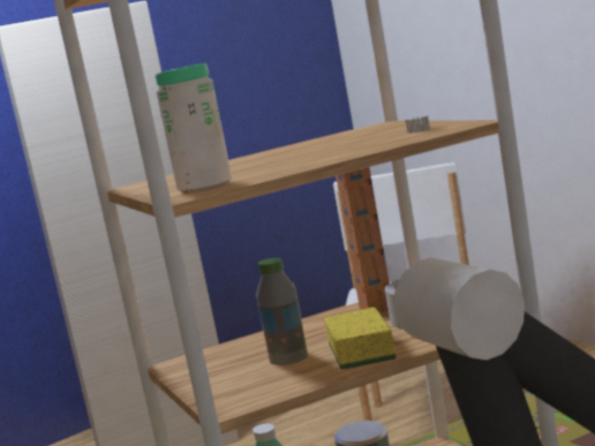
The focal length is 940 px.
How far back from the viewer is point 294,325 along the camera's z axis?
46.90 inches

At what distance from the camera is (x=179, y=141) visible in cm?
103.9

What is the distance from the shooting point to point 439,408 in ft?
4.868

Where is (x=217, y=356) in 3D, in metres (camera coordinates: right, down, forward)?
(-0.110, 0.183, 1.276)

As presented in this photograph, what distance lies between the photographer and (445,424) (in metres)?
1.492

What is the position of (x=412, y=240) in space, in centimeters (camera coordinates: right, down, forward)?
(17.2, 2.6, 143.1)

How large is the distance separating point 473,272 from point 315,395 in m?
0.267

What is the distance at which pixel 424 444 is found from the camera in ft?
4.864

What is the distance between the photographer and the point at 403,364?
1.140 m

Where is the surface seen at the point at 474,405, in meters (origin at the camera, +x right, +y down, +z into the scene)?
(0.182, 0.189, 0.985)

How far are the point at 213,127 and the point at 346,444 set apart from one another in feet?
1.630

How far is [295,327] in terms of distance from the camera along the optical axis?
1.193 metres

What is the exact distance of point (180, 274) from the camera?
998 mm

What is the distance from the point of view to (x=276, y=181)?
1.046 metres
